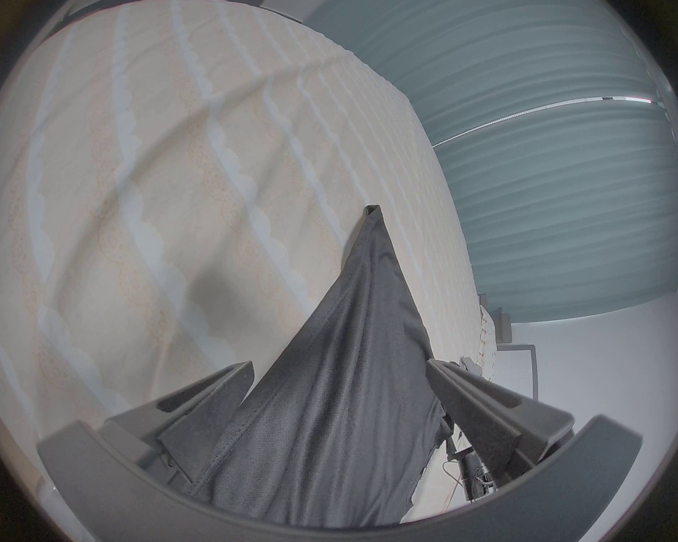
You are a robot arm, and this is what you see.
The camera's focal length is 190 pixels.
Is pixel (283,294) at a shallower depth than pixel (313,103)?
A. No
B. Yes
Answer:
B.
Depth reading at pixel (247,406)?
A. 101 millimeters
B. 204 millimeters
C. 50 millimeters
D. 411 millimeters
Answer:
A.
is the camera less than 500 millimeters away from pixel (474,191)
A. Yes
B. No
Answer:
B.
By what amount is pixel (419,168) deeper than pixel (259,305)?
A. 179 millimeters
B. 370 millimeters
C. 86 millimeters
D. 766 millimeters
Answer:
B.
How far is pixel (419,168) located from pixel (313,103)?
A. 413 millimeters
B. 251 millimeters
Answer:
A.
